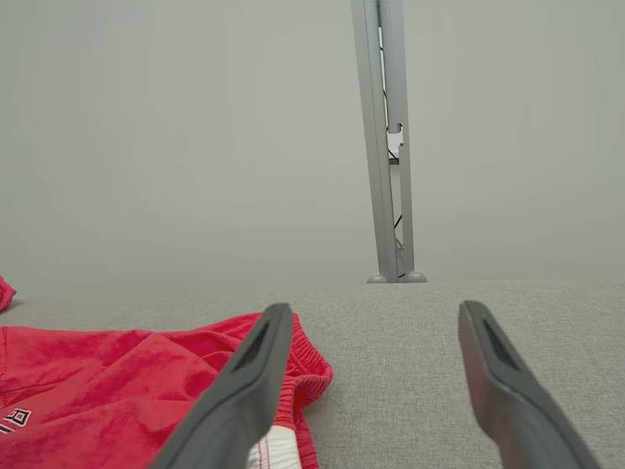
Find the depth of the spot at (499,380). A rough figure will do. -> 8 cm
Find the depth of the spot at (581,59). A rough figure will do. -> 55 cm
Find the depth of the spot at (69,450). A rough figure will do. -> 24 cm
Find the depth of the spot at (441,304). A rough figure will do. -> 39 cm
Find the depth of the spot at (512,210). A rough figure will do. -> 65 cm
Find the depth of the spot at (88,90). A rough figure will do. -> 74 cm
